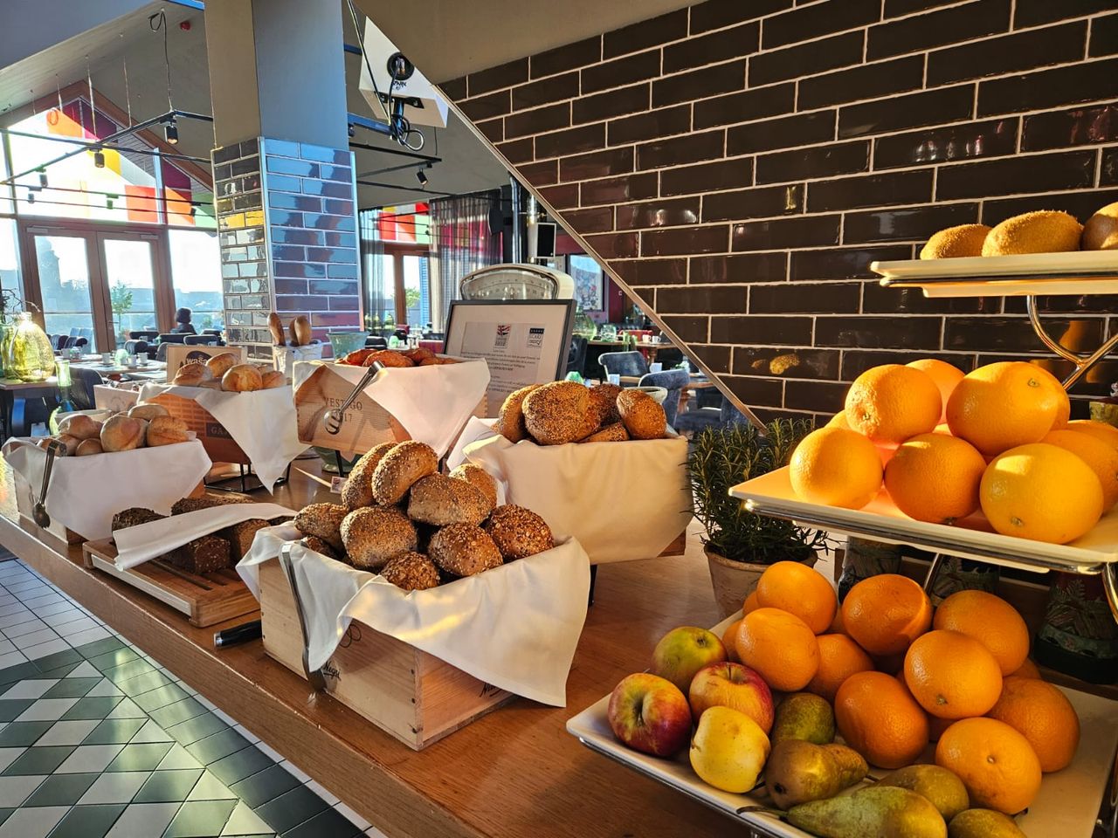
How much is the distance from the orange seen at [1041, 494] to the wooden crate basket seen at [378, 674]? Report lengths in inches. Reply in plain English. In the real scene, the orange seen at [1041, 494] and the wooden crate basket seen at [378, 674] are separated by 26.2 in, point to point.
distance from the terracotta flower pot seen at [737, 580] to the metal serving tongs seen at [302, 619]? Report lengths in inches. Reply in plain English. Going straight from the terracotta flower pot seen at [737, 580] to the metal serving tongs seen at [302, 619] covers 20.8 in.
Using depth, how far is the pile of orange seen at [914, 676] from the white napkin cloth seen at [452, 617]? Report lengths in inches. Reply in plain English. The distance from the pile of orange seen at [914, 676] to the white napkin cloth seen at [452, 617] is 17.4 in.
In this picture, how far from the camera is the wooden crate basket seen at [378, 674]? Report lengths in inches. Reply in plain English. From the lens, the wooden crate basket seen at [378, 674] is about 38.9 in away.
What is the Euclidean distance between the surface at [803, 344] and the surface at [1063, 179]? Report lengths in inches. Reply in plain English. In the real scene, the surface at [803, 344] and the surface at [1063, 179] are separated by 18.6 in, point to point.
